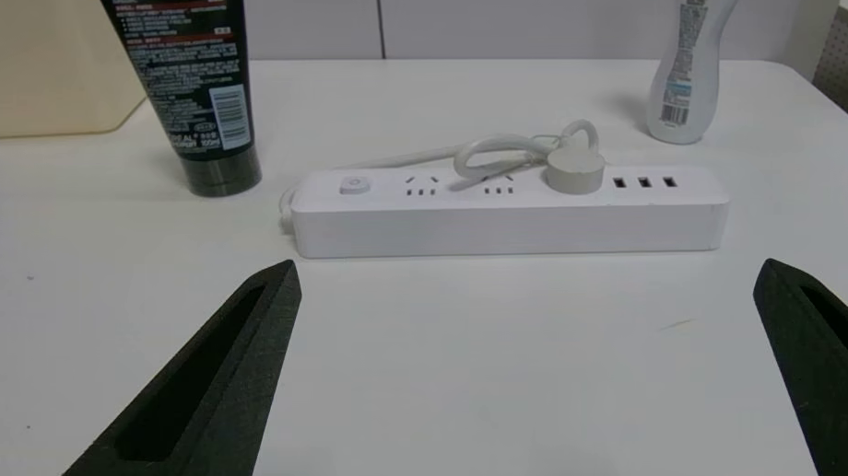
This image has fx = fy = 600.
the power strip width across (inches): 2.8
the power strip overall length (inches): 9.4
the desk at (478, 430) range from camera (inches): 9.4
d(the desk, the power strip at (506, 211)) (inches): 4.9
